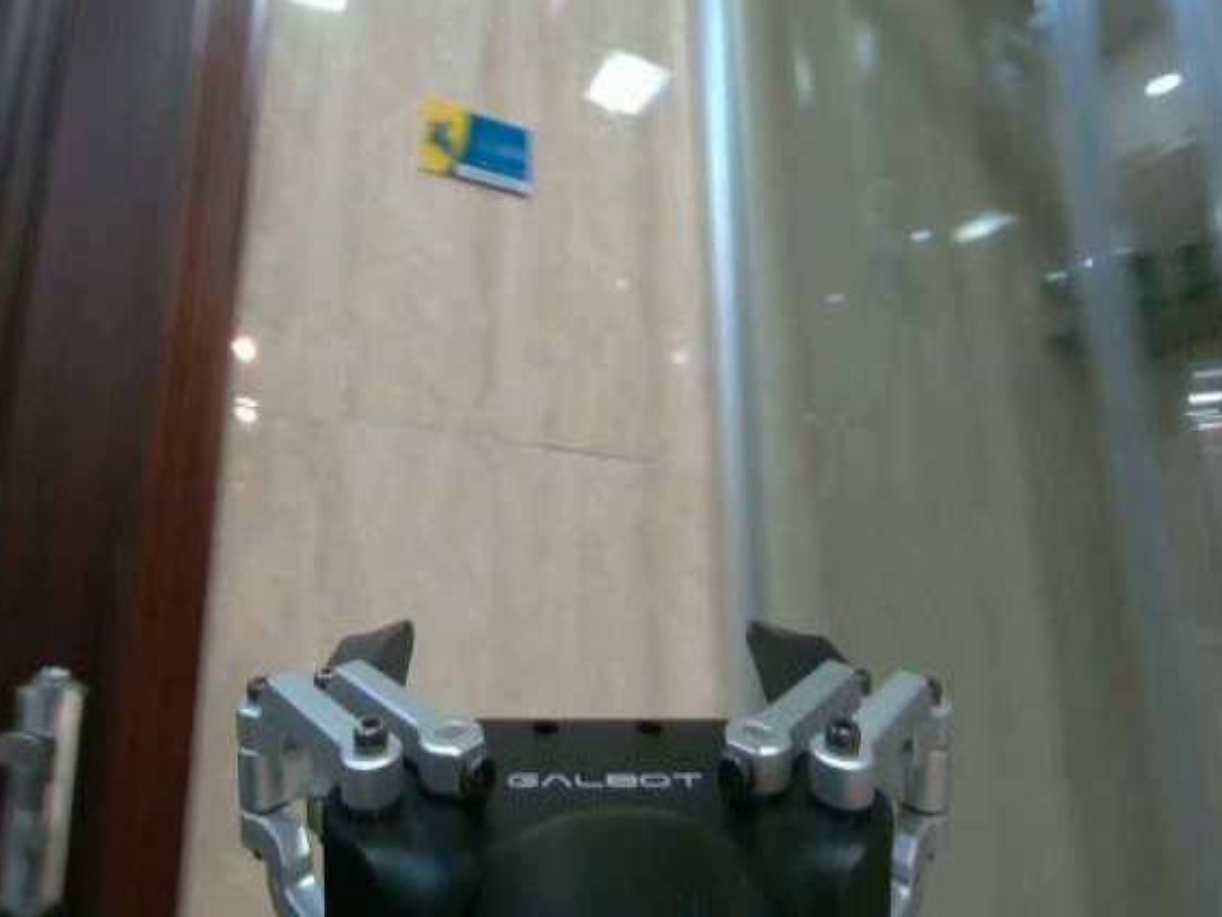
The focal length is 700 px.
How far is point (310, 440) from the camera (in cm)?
61.9
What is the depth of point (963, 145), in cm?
55.9
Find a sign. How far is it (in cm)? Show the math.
Position in the image: (474, 148)
Opposite edges: (422, 133), (529, 158)
Span in pixels = √((529 − 422)² + (158 − 133)²) = 110 px
Real span ≈ 11.6 cm
Depth = focal length × real span / span in pixels = 700 × 11.6 / 110 = 73.8 cm
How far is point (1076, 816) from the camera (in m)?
0.435
